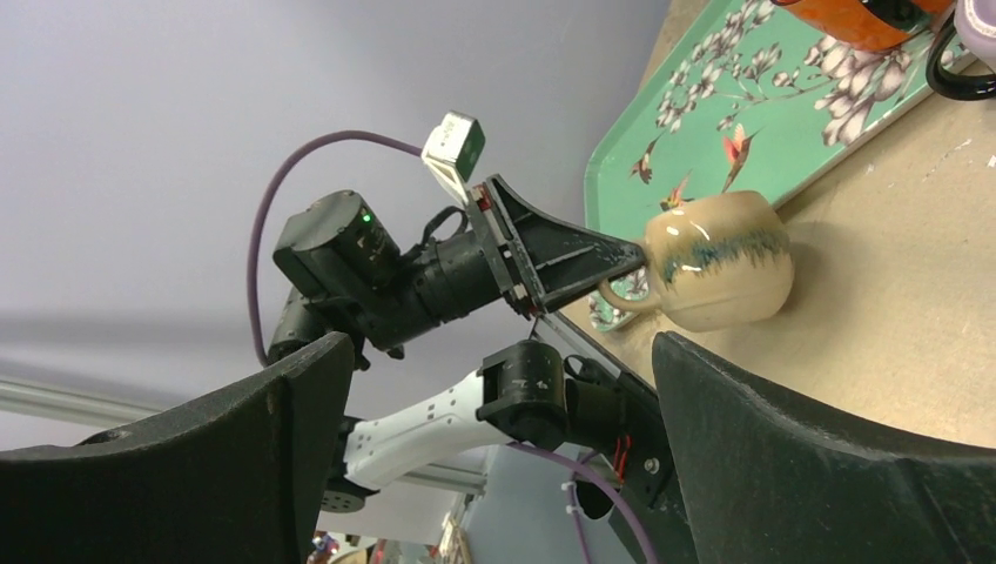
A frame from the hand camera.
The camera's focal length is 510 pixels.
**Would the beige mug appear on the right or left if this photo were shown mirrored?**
left

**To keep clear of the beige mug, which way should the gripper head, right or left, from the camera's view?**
left

